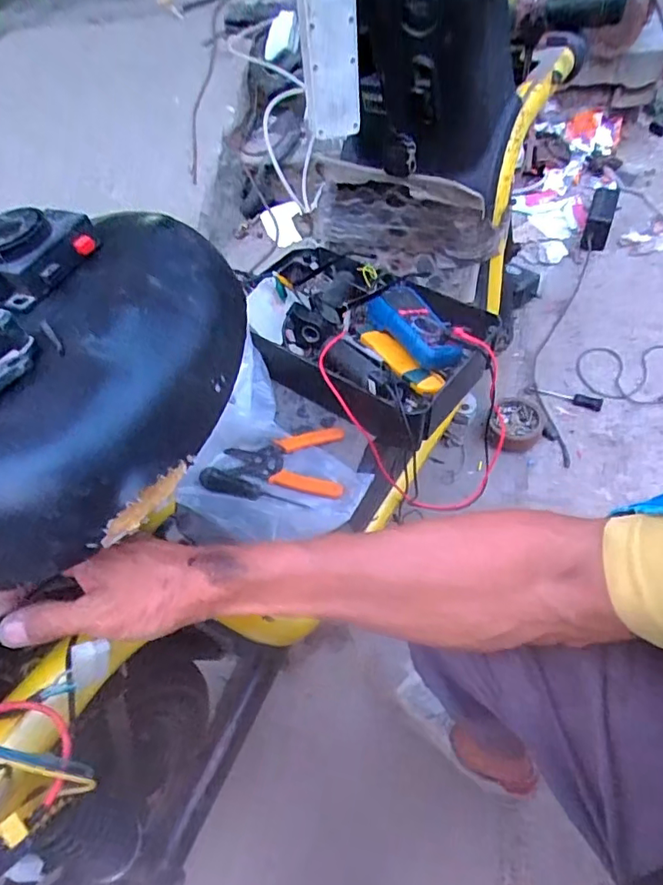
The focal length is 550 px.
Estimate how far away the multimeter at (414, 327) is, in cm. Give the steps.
Opposite edges: (378, 294), (452, 368)
True size ≈ 13.5 cm
Apparent size = √((452 - 378)² + (368 - 294)²) = 105 px
Distance from the camera = focal length × true size / apparent size = 550 × 13.5 / 105 = 70.7 cm
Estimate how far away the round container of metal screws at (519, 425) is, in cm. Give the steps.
Opposite edges: (488, 426), (544, 426)
True size ≈ 11.1 cm
Apparent size = 544 - 488 = 56 px
Distance from the camera = focal length × true size / apparent size = 550 × 11.1 / 56 = 109.0 cm
